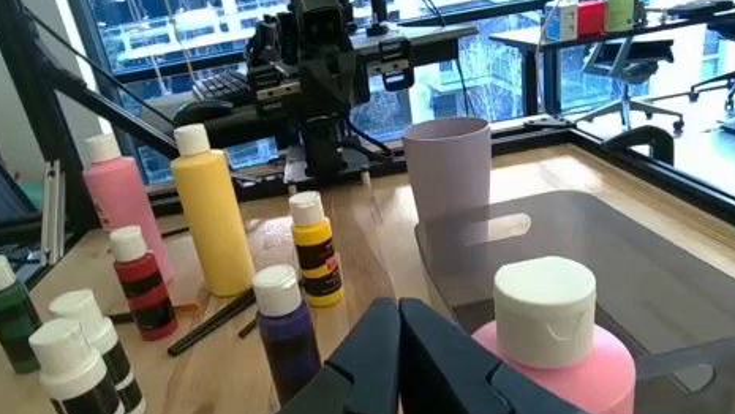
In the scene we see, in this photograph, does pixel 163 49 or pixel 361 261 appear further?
pixel 163 49

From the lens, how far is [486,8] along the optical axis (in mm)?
3589

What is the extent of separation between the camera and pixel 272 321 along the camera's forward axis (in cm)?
30.3

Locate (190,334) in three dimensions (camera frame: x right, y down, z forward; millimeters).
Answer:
(-153, 110, 433)

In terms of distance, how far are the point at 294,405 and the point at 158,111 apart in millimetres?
1258

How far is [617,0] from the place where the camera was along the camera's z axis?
86.97 inches

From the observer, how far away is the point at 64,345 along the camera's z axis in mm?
277

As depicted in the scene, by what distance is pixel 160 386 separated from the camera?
379 mm

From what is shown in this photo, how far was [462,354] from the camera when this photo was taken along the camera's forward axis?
7.5cm

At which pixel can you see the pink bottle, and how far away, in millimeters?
[550,346], 135 millimeters

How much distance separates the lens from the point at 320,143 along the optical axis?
730 mm

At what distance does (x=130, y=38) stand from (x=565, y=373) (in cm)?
396.6

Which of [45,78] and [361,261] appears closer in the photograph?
[361,261]

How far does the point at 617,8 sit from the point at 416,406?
253.4 cm

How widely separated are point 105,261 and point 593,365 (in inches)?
24.30

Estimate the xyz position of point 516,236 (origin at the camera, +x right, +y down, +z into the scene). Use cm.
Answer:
(11.8, 2.4, 40.9)

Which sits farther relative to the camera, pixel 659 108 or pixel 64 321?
pixel 659 108

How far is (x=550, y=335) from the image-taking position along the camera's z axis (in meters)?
0.134
